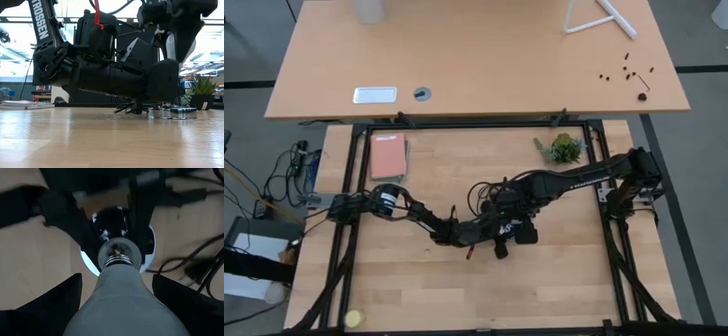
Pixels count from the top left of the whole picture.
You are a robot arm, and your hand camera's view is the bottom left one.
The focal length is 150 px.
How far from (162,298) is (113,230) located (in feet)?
0.305

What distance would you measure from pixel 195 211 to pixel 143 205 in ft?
0.369

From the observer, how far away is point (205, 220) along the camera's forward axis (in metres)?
0.212

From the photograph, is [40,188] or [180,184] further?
[180,184]

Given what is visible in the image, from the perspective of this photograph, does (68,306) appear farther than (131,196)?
No

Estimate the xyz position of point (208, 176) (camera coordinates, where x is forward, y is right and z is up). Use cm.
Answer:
(19.8, 12.2, 9.5)

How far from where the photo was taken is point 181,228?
21.4 cm

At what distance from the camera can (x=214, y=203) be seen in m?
0.207

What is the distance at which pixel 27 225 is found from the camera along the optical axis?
205 mm

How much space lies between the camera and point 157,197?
0.132 meters

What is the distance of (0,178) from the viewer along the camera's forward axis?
0.189m

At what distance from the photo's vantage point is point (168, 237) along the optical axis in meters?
0.216

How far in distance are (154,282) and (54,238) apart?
15.8 centimetres

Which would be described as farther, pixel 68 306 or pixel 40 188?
pixel 40 188

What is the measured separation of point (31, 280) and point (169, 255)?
0.211 m

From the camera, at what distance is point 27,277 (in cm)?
22.5

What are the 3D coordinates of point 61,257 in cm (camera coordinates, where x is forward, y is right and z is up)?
(21.8, -7.4, -0.8)

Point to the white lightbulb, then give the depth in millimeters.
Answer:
(119, 296), 65 millimeters
